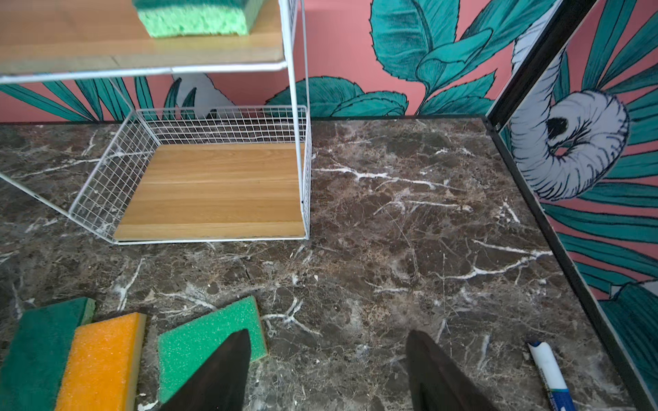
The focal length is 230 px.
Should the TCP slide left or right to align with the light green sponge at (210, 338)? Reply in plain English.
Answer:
Relative to my fingers, the light green sponge at (210, 338) is on my left.
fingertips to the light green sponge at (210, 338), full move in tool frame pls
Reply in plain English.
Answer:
Using the gripper's own axes, the move from the fingertips to the light green sponge at (210, 338) is 5.4 inches left, 6.5 inches down and 4.9 inches forward.
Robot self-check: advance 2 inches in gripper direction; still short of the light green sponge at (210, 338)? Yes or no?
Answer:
Yes.
